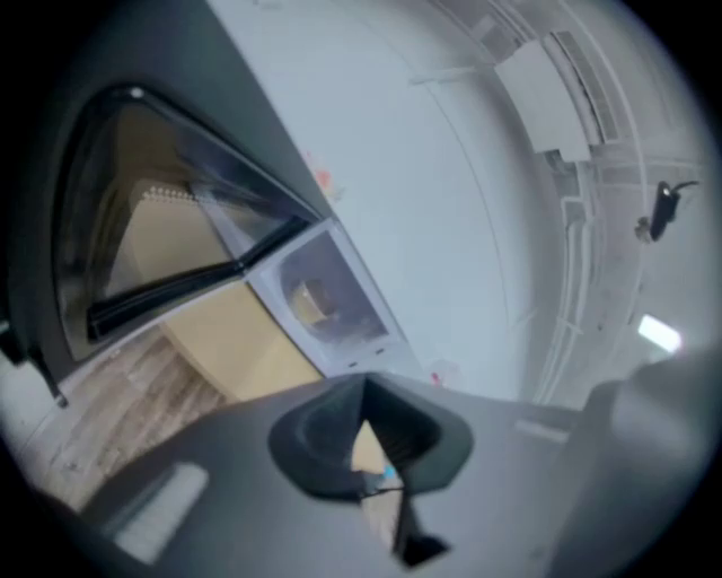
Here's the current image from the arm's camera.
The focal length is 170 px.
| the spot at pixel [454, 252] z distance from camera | 120.3 centimeters |
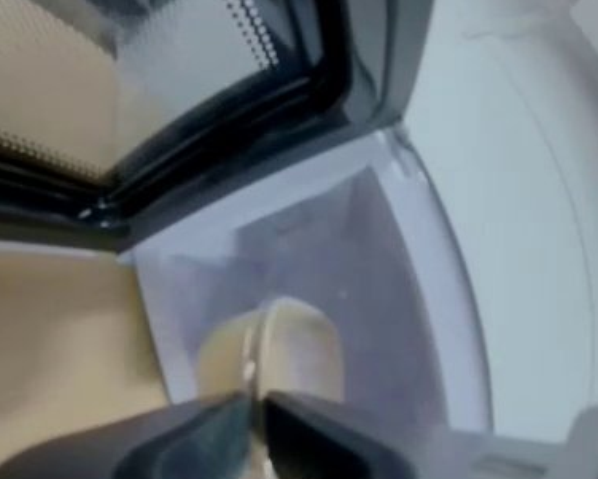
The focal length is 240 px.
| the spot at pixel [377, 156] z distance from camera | 14.8 centimeters |
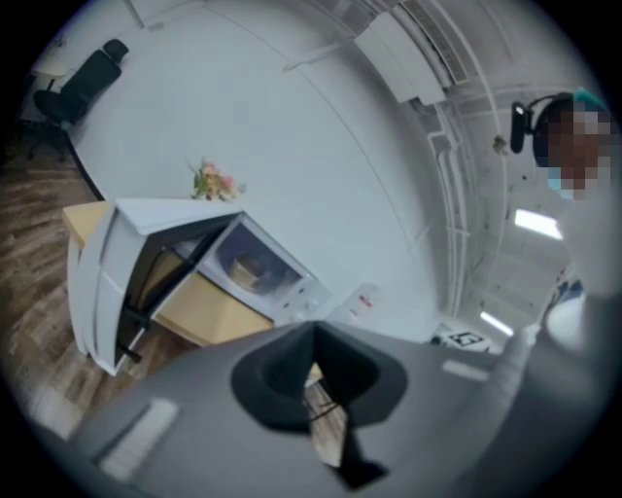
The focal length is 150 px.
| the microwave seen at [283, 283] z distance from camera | 53.5 centimeters |
